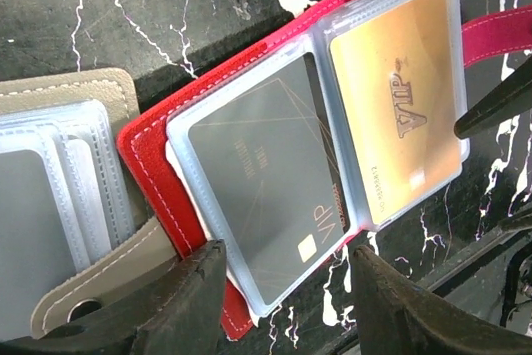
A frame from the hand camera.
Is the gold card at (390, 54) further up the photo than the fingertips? yes
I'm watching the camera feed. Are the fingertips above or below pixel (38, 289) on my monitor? above
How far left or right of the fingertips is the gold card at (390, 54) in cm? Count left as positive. -3.8
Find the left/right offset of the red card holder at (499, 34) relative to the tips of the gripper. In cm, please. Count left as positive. -10.2
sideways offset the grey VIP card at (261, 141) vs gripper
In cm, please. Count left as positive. +0.8
